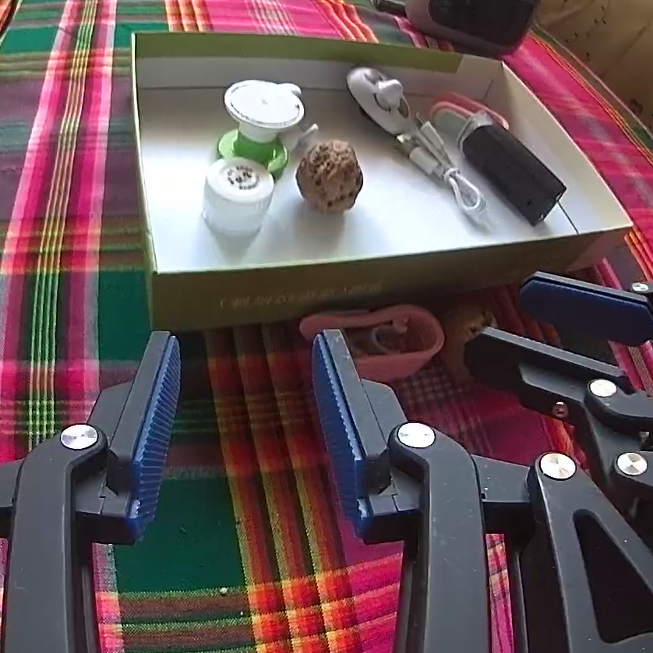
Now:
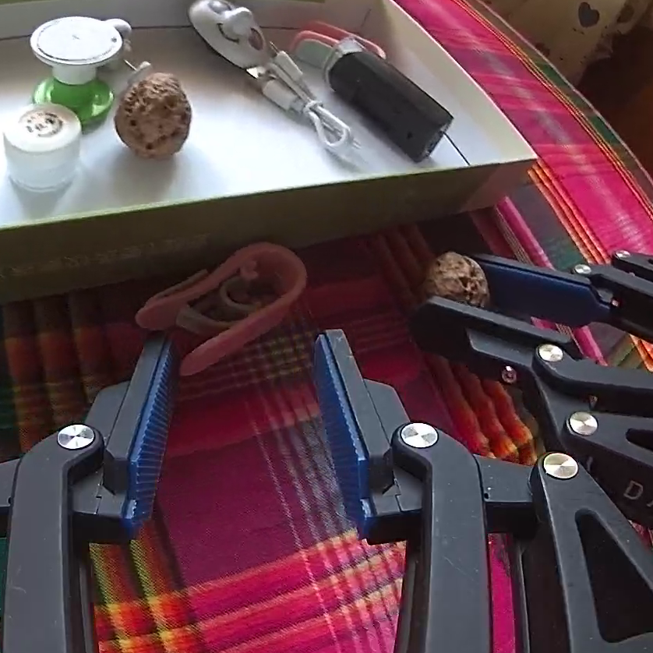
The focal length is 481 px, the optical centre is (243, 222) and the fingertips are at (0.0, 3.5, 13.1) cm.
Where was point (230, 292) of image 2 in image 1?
[379, 337]
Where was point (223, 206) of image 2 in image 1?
[393, 262]
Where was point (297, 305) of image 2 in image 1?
[437, 358]
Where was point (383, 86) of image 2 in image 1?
[508, 157]
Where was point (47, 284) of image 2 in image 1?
[250, 315]
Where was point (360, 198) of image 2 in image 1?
[493, 261]
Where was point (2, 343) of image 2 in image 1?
[205, 361]
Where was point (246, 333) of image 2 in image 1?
[385, 369]
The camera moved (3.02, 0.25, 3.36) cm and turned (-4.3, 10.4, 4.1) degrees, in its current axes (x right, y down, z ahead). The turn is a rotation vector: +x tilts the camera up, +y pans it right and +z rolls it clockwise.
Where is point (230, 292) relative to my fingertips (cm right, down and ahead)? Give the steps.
In image 1: (379, 337)
Lens distortion: too large to triangulate
Depth by eye ≈ 13.7 cm
Right of the camera = (x − centre x) × depth ÷ focal length = (230 − 243) × 13.7 ÷ 481 = -0.4 cm
Down from the camera = (y − centre y) × depth ÷ focal length = (292 − 222) × 13.7 ÷ 481 = 2.0 cm
Offset = (right, down, depth) − fingertips = (-0.4, 2.0, 13.7) − (0.0, 3.5, 13.1) = (-0.4, -1.5, 0.6) cm
If I closed now, would that point be between the fingertips? maybe
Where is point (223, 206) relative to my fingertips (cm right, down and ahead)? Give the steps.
In image 1: (393, 262)
Lens distortion: too large to triangulate
Depth by eye ≈ 12.7 cm
Right of the camera = (x − centre x) × depth ÷ focal length = (223 − 243) × 12.7 ÷ 481 = -0.5 cm
Down from the camera = (y − centre y) × depth ÷ focal length = (206 − 222) × 12.7 ÷ 481 = -0.4 cm
Offset = (right, down, depth) − fingertips = (-0.5, -0.4, 12.7) − (0.0, 3.5, 13.1) = (-0.5, -3.9, -0.4) cm
If I closed now, would that point be between the fingertips? no
